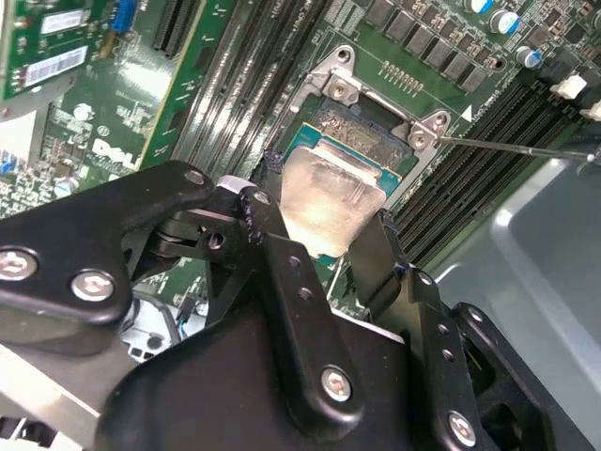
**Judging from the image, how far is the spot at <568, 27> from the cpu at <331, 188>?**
It's about 12.3 cm.

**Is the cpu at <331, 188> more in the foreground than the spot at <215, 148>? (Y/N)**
Y

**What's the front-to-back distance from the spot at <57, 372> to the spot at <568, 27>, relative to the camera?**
Approximately 10.0 cm.

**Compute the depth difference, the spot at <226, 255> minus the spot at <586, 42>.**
Something like -5.1 cm.

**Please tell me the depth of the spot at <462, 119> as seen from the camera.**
Approximately 17.7 cm.

